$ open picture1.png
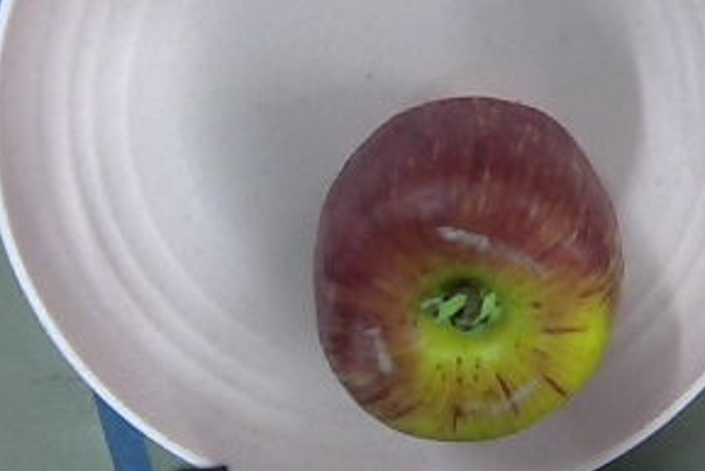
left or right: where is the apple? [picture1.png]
right

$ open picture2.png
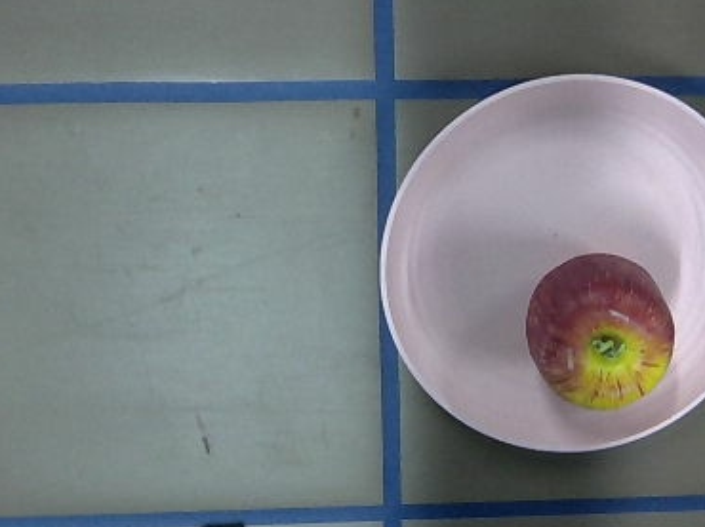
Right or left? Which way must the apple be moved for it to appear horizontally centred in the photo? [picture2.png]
left

